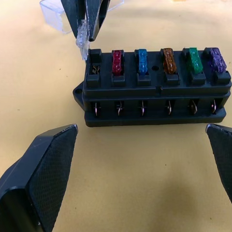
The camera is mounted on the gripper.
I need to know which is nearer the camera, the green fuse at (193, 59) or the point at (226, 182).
point at (226, 182)
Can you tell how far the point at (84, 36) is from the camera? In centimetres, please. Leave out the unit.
10.3
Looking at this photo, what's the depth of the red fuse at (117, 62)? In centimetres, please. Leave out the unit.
11.8
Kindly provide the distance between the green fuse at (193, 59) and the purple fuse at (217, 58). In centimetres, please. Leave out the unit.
1.5
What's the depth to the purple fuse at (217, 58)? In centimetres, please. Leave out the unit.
11.4
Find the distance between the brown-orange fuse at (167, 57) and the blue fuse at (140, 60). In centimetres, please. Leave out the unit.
1.7
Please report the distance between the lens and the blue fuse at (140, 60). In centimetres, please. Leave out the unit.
11.7
